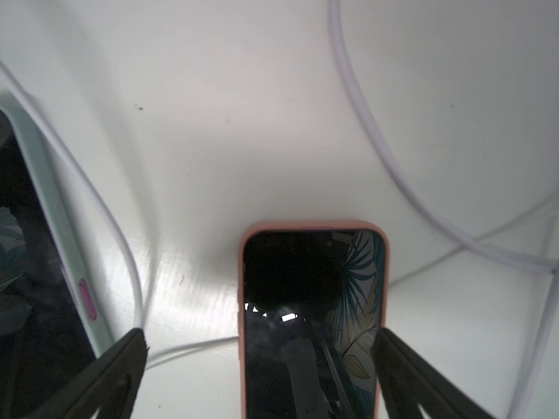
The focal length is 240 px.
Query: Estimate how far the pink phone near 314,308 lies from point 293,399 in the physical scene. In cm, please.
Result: 5.1
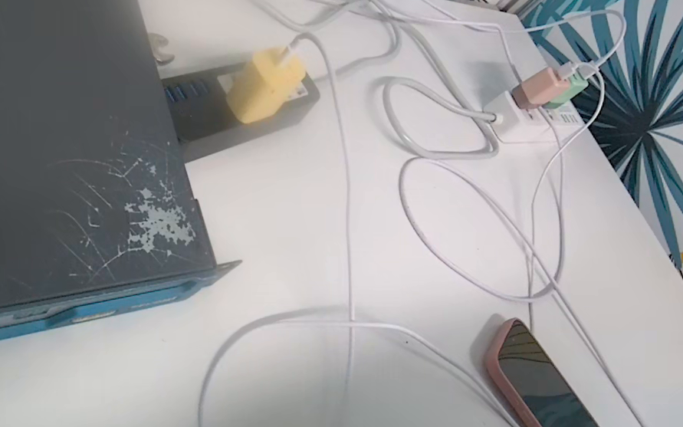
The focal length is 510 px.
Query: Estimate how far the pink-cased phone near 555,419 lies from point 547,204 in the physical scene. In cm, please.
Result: 27.0
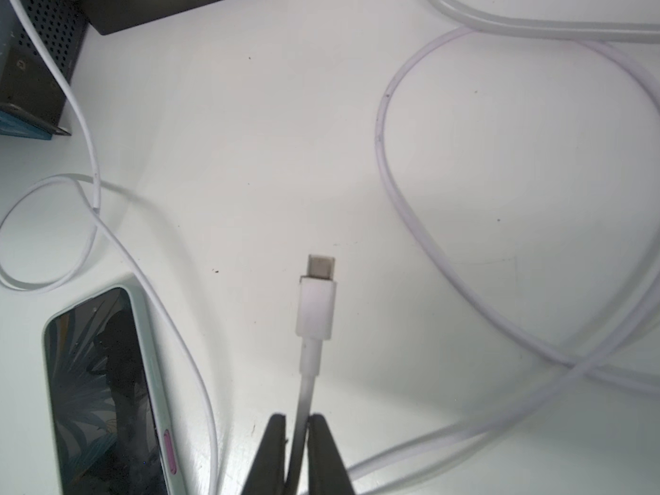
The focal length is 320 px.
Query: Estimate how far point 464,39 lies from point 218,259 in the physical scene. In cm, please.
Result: 19.0
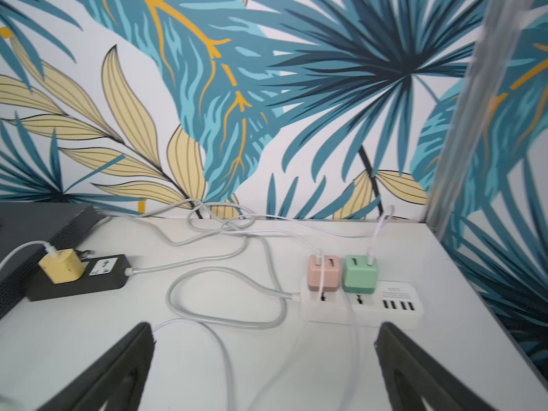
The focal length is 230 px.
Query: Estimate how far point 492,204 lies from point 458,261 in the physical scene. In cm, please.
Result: 12.9
